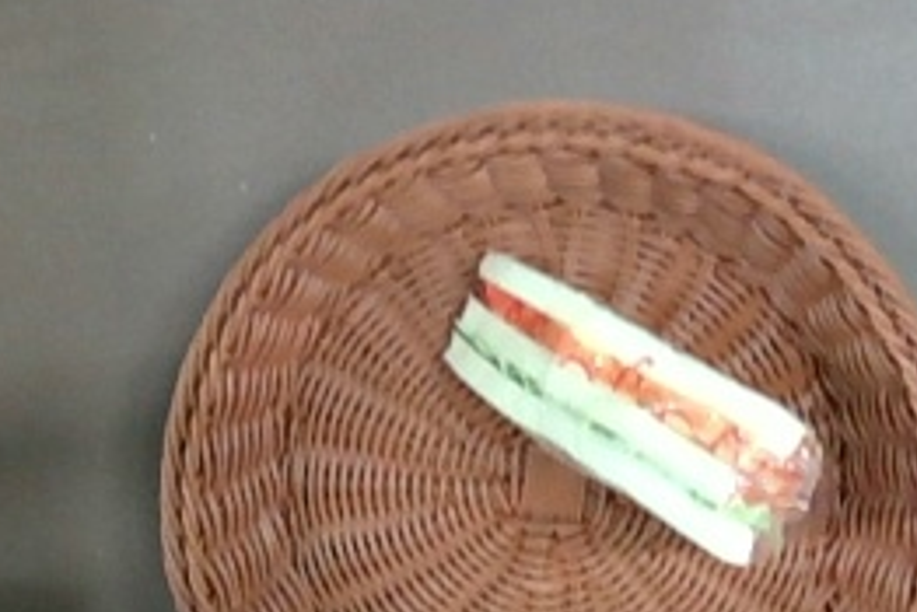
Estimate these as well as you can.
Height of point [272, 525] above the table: 0.024 meters
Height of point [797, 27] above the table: 0.000 meters
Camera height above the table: 0.542 meters
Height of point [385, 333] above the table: 0.018 meters
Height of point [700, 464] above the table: 0.121 meters
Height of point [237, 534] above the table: 0.038 meters
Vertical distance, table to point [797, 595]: 0.018 meters
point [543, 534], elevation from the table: 0.020 meters
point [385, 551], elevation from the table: 0.019 meters
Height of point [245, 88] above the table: 0.000 meters
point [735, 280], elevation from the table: 0.015 meters
